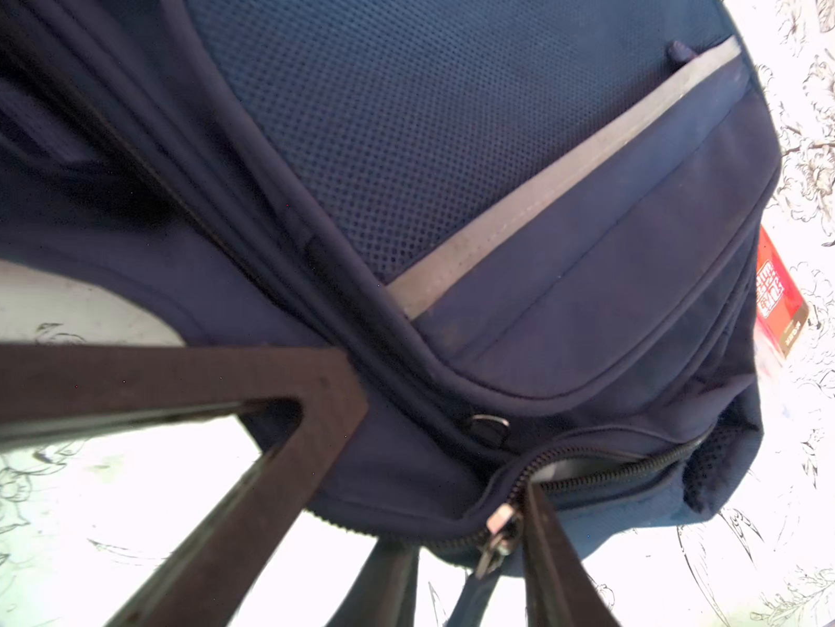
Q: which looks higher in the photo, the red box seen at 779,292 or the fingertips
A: The red box seen at 779,292.
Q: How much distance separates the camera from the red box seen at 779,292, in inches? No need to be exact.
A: 12 inches.
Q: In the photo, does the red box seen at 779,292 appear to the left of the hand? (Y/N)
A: N.
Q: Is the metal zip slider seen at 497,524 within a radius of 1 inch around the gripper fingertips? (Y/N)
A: Y.
